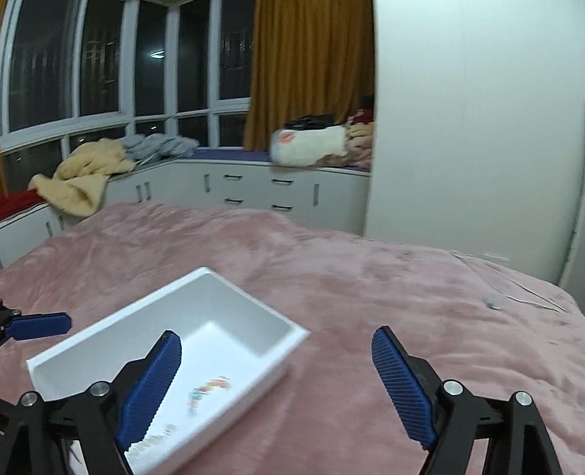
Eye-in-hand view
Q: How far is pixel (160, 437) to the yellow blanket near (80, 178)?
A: Around 5.1 feet, point to point.
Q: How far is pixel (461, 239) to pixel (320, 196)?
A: Around 2.8 feet, point to point.
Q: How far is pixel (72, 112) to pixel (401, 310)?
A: Around 7.8 feet, point to point.
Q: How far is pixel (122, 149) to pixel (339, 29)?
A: Around 5.7 feet, point to point.
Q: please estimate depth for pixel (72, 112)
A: Pixel (72, 112) sits about 4.7 feet away.
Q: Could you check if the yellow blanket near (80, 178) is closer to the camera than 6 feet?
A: Yep.
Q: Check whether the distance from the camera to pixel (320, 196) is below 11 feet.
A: Yep.
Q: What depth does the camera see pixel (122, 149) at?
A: I'd estimate 5.0 feet.
